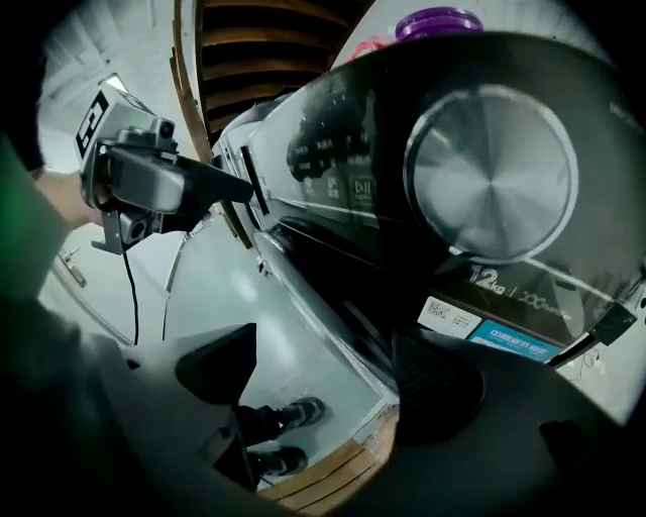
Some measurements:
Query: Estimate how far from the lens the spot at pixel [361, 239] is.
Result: 11.2 centimeters
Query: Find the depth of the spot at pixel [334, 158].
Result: 8.9 centimeters
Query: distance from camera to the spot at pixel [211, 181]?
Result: 13.5 centimeters
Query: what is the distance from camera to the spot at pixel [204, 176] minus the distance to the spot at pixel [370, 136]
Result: 6.5 centimeters
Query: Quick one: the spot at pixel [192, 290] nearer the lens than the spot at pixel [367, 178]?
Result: No
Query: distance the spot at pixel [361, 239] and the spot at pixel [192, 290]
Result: 196.8 centimeters
